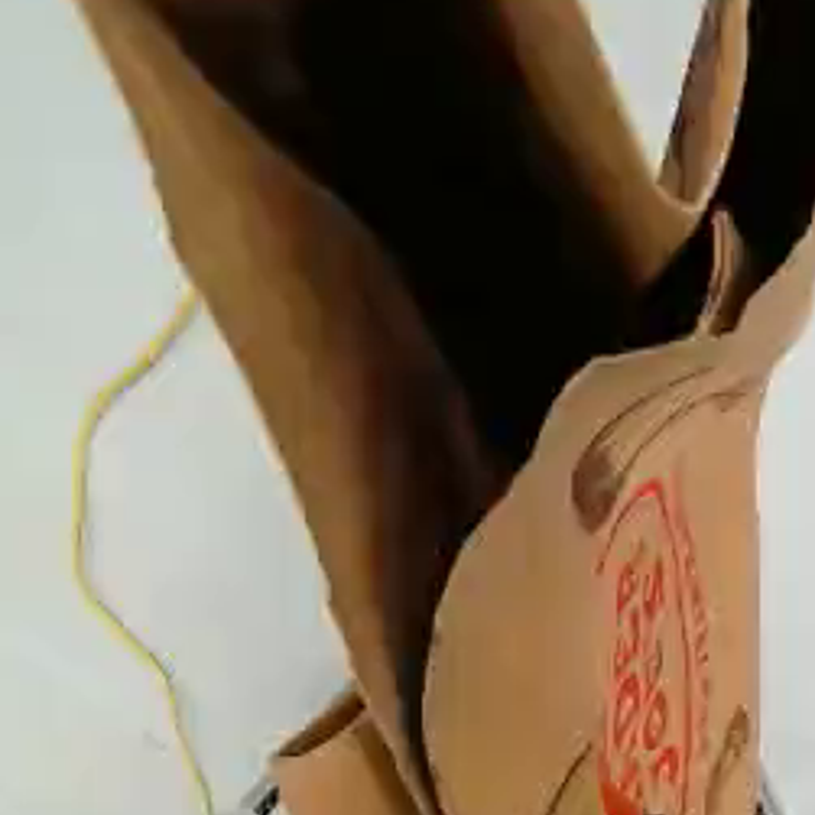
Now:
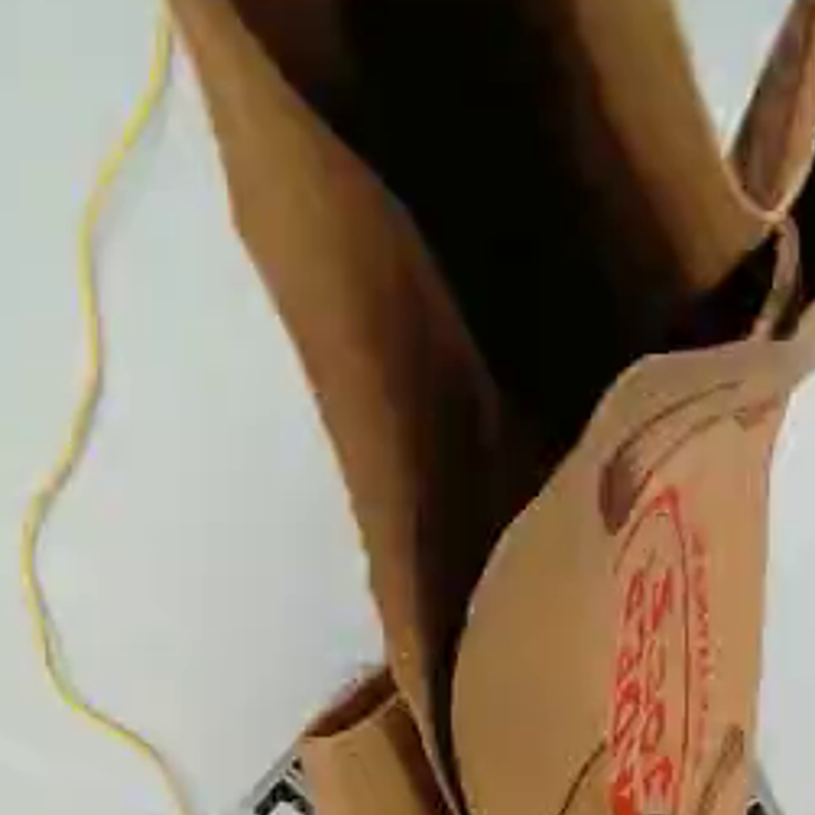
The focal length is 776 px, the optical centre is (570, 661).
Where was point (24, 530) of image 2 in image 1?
[84, 418]
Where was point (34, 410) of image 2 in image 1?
[126, 299]
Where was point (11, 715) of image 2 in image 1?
[20, 601]
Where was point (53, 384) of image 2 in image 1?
[154, 278]
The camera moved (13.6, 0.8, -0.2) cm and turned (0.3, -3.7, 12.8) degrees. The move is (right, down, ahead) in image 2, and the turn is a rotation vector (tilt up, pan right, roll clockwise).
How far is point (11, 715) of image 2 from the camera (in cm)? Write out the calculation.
Same point in image 1: (20, 601)
Lens distortion: small
With the camera's turn undone = (20, 601) rotated by (-0.3, 3.7, -12.8) degrees = (93, 720)
Parallax in x = 93 - 11 = 82 px
Pixels from centre = 93 - 570 = -477 px
Depth = (focal length * move right - pixels from centre * move ahead) / parallax = (776 * 13.6 - (-477) * (-0.2)) / 82 = (10553.6 - 95.4) / 82 = 10458.2 / 82 = 127.5 cm
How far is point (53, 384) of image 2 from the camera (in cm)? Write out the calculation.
Same point in image 1: (154, 278)
Lens distortion: small
With the camera's turn undone = (154, 278) rotated by (-0.3, 3.7, -12.8) degrees = (147, 389)
Parallax in x = 147 - 53 = 94 px
Pixels from centre = 147 - 570 = -423 px
Depth = (focal length * move right - pixels from centre * move ahead) / parallax = (776 * 13.6 - (-423) * (-0.2)) / 94 = (10553.6 - 84.6) / 94 = 10469 / 94 = 111.4 cm
